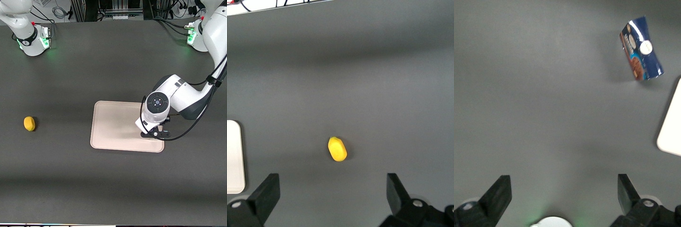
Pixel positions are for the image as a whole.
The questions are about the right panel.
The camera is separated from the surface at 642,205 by 10 centimeters.
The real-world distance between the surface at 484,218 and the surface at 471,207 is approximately 2 centimeters.
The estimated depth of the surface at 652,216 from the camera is 9 centimeters.
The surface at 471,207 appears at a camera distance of 10 centimeters.
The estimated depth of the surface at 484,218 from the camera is 9 centimeters.
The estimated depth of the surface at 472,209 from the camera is 10 centimeters.
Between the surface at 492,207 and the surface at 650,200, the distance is 10 centimeters.
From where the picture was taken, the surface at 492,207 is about 12 centimeters away.
